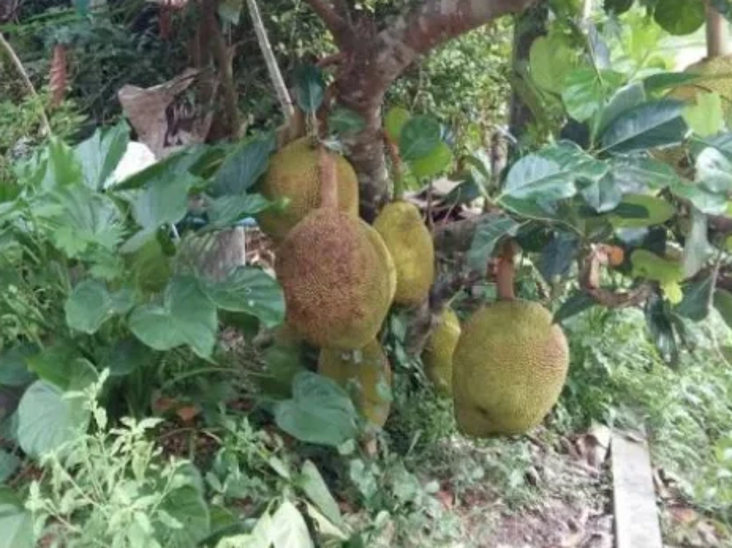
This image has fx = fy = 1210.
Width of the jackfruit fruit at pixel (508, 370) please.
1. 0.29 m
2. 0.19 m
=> 1. 0.29 m
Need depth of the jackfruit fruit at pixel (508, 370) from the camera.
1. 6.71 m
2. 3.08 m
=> 2. 3.08 m
